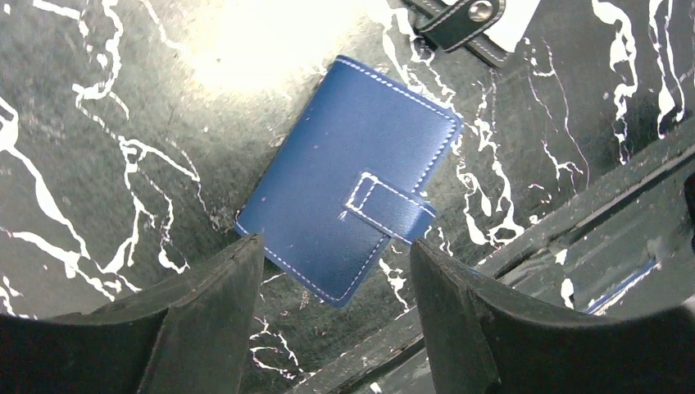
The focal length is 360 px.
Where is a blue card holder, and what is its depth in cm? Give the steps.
Location: (336, 203)
Edge pixels: (297, 279), (412, 92)
Apparent size = sqrt((412 - 297)^2 + (279 - 92)^2) = 220 px
Actual size: about 10.1 cm
Depth = focal length * actual size / apparent size = 360 * 10.1 / 220 = 16.5 cm
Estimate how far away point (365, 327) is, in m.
0.232
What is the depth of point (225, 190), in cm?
19.1
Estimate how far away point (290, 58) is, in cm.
18.6
